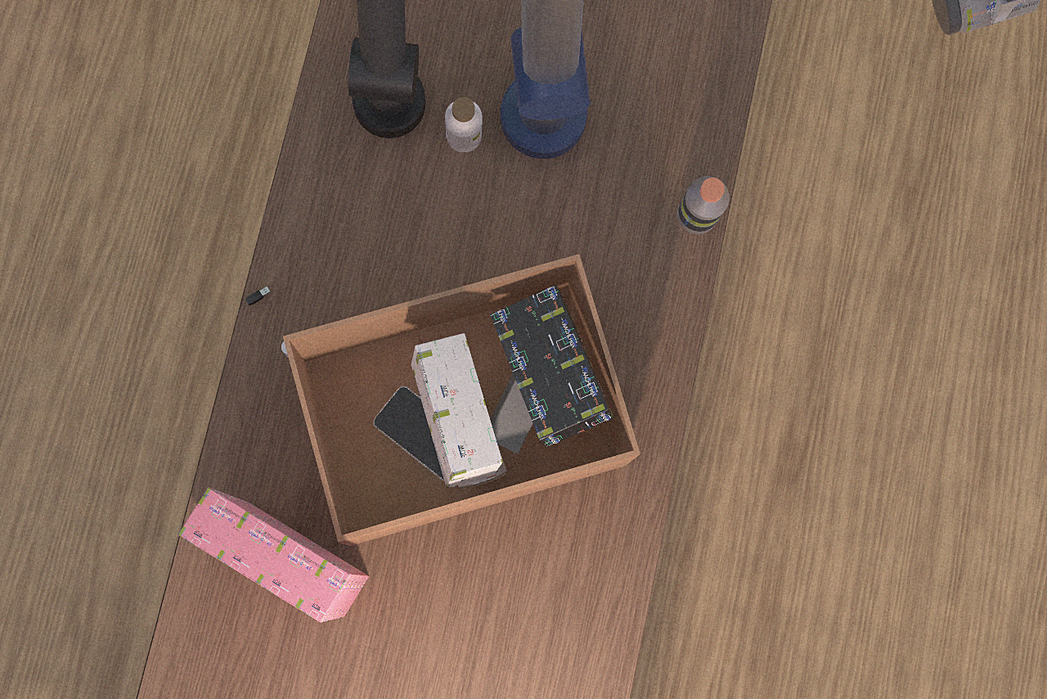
- how far away is the surface at [994, 274] from the camera in this shot
[A] 9 feet
[B] 18 feet
[C] 36 feet
- A
- Where along the depth axis is the box seen at [456, 410], counting from the camera?
[A] 10 feet
[B] 5 feet
[C] 20 feet
- B
- Judging from the image, how far is the box seen at [456, 410] from the surface at [793, 441]?
[A] 2 feet
[B] 3 feet
[C] 4 feet
- C
- need distance the surface at [344, 507] to the surface at [694, 405]
[A] 2 feet
[B] 6 feet
[C] 3 feet
- C
- please estimate depth for the plug seen at [257, 295]
[A] 9 feet
[B] 6 feet
- B
